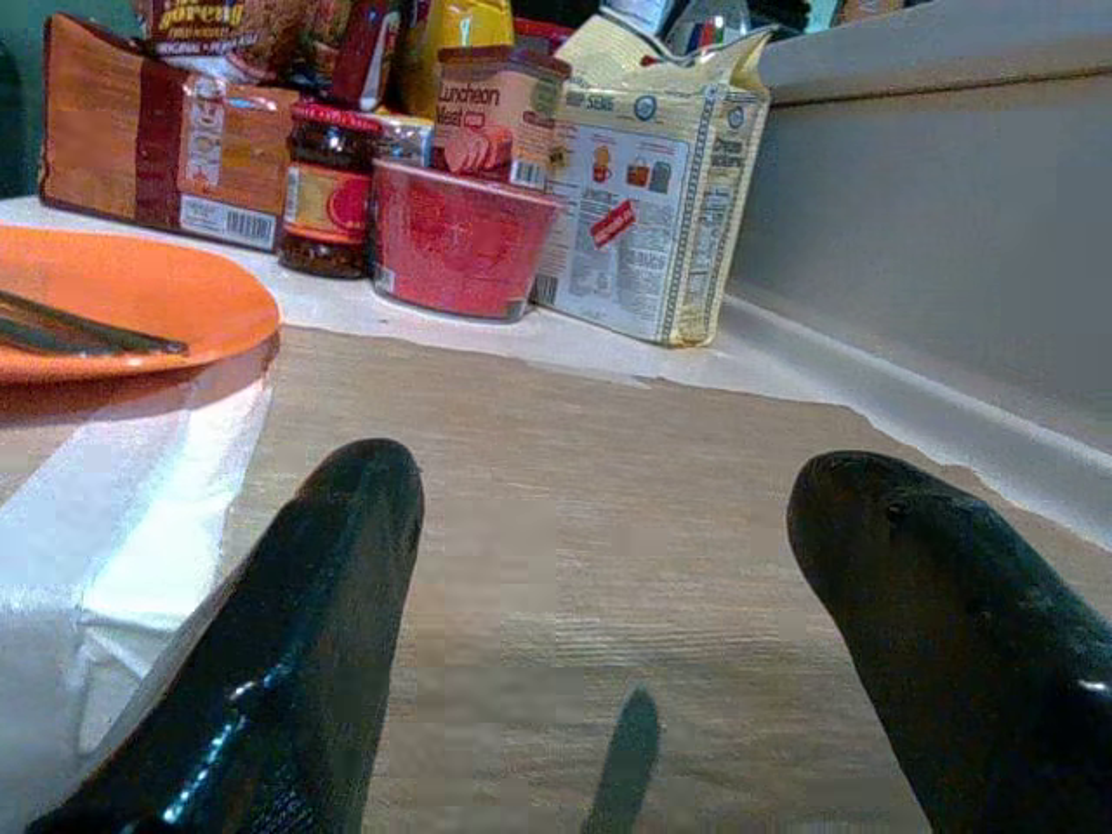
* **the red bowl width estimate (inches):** 4
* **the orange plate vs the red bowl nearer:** orange plate
